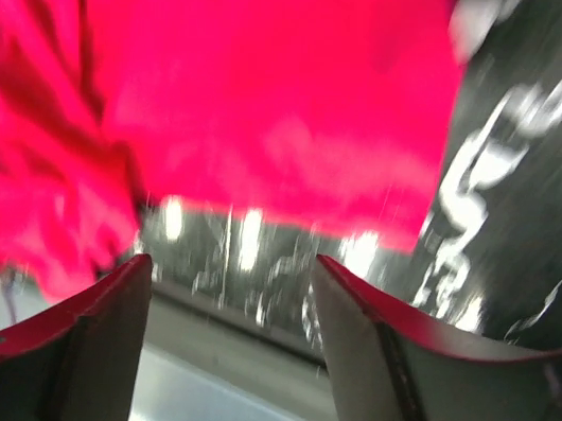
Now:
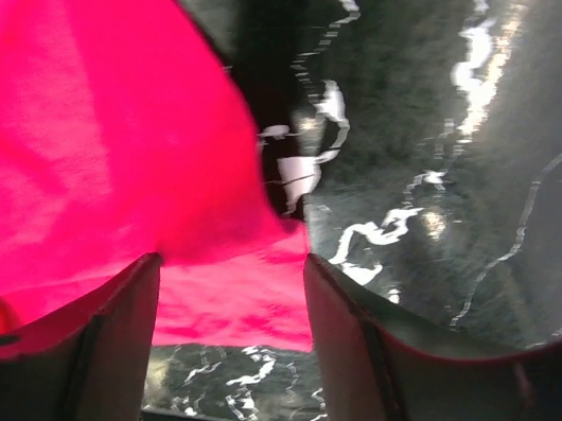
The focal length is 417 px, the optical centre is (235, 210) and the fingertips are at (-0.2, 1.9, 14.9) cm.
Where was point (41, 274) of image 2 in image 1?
[178, 123]
